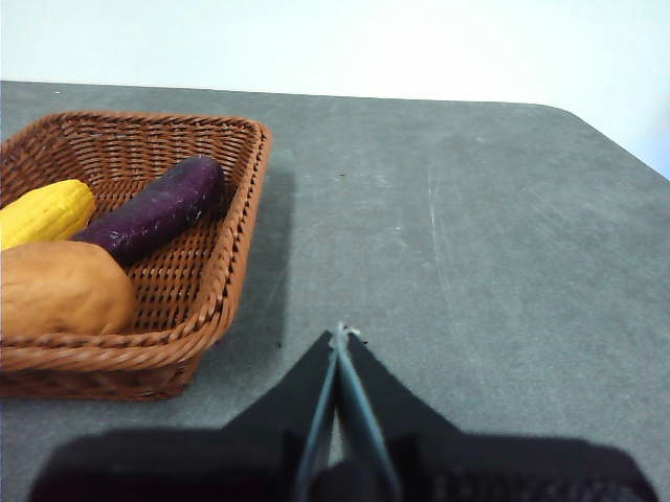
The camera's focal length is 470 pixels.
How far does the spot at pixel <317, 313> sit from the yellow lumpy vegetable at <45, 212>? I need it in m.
0.183
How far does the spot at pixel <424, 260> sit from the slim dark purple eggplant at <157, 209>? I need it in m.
0.201
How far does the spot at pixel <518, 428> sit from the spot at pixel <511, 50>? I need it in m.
0.590
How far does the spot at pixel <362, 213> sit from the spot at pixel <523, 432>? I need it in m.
0.232
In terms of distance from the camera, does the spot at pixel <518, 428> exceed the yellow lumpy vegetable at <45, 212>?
nope
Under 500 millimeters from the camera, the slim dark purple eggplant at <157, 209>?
yep
